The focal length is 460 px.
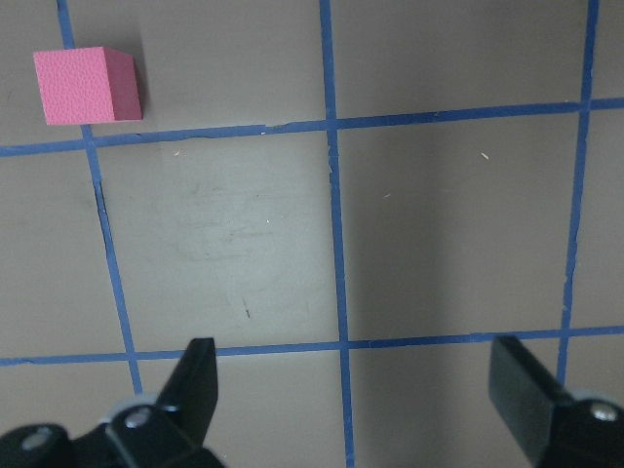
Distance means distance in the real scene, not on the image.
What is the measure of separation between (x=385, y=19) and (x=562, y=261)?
29.5 cm

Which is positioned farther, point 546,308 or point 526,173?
point 546,308

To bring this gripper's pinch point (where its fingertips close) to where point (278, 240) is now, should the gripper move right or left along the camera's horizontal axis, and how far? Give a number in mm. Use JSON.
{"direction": "left", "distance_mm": 54}

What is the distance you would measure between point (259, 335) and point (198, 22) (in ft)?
1.036

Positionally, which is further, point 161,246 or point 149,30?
point 161,246

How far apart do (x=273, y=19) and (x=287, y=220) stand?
18.6cm

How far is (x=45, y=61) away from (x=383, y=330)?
39.8cm

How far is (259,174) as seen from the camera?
44.6cm

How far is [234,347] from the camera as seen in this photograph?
1.640 ft

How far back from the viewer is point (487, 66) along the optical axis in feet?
1.359

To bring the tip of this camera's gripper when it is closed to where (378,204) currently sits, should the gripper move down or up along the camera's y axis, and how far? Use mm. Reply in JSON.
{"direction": "up", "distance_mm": 67}

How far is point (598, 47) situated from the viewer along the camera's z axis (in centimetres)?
40.7

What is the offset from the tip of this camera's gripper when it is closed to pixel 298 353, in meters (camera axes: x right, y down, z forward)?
(-0.035, 0.094, 0.341)

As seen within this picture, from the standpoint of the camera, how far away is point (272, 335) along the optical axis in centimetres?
49.5

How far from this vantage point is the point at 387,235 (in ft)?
1.510

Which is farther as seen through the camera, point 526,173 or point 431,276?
point 431,276

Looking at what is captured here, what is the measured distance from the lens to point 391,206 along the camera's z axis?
452 mm

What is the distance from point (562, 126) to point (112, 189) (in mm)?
438

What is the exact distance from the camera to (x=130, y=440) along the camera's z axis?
0.299ft

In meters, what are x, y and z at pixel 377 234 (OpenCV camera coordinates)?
(0.058, 0.002, 0.460)

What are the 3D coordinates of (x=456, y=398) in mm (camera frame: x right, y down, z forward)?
(153, 186, 511)

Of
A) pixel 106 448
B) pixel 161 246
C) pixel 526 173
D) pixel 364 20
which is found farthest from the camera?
pixel 161 246

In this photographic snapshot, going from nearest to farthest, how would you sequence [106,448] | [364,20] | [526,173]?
1. [106,448]
2. [364,20]
3. [526,173]

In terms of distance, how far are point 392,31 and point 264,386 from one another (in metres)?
0.389

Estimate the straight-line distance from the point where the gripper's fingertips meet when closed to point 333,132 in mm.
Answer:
305

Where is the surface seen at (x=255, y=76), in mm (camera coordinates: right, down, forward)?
(-59, -144, 421)

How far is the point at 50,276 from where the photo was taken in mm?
481
